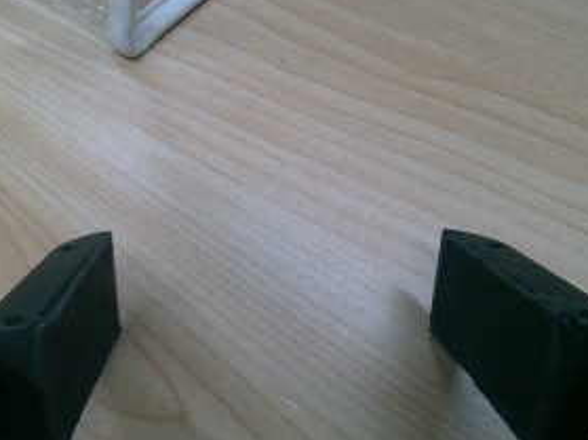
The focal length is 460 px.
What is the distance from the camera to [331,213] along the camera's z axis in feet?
0.401

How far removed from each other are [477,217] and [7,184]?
126mm

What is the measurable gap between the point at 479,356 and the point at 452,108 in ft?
0.291

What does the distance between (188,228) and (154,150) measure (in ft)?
0.091

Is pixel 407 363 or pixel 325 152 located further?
pixel 325 152

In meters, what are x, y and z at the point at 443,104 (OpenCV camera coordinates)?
(0.045, -0.035, 0.147)

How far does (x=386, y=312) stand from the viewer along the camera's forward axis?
110 millimetres

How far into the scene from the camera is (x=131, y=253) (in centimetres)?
11.0

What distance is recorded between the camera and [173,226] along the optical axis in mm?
115

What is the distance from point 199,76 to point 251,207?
5.1 cm

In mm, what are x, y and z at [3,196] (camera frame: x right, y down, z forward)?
(-78, -6, 114)

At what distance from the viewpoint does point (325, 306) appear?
0.109m

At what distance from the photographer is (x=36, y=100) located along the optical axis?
0.132 m

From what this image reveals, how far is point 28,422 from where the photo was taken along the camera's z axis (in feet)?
0.190

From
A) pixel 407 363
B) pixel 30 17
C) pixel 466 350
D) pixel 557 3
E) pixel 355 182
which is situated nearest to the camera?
pixel 466 350

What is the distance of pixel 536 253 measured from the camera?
123 mm

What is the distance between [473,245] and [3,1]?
173mm

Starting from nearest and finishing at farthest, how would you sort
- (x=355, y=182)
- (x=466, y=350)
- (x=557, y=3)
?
(x=466, y=350) → (x=355, y=182) → (x=557, y=3)

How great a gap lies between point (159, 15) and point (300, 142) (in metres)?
0.069

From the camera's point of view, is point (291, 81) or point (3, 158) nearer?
point (3, 158)

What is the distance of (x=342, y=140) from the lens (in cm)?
13.5

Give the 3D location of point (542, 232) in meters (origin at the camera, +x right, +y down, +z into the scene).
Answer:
(0.064, 0.003, 0.126)

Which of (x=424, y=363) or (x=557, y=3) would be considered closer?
(x=424, y=363)
